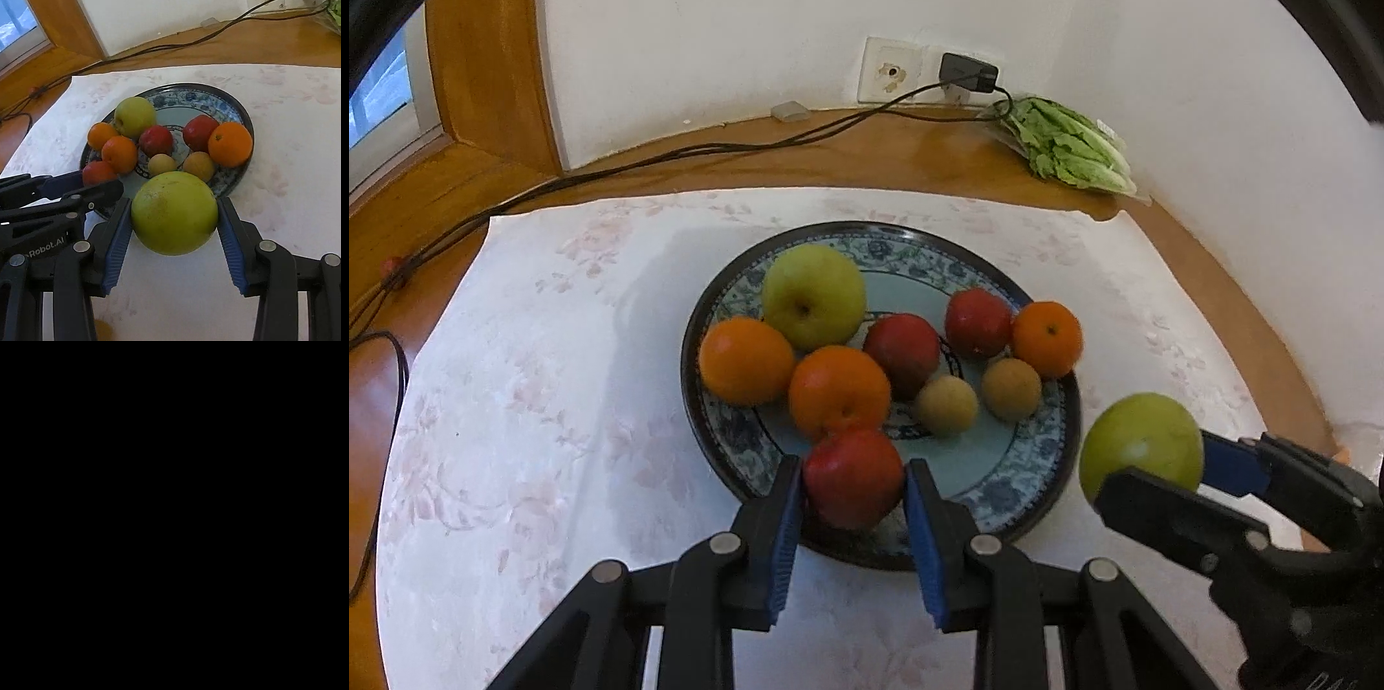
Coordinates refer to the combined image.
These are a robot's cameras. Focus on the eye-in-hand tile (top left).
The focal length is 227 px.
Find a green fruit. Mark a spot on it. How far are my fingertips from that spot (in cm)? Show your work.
Where the fingertips would meet: pixel (178, 208), depth ≈ 12.9 cm
Green fruit: pixel (174, 213), depth ≈ 9.8 cm
Ahead = object depth - fingertip depth = 9.8 - 12.9 = -3.1 cm
Right of the fingertips ≈ -0.2 cm
Down from the fingertips ≈ -0.6 cm
Distance = √(ahead² + right² + down²) = √((-3.1)² + (-0.2)² + (-0.6)²) = 3.2 cm
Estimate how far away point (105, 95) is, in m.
0.339
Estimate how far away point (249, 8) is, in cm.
40.2
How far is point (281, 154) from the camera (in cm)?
18.8
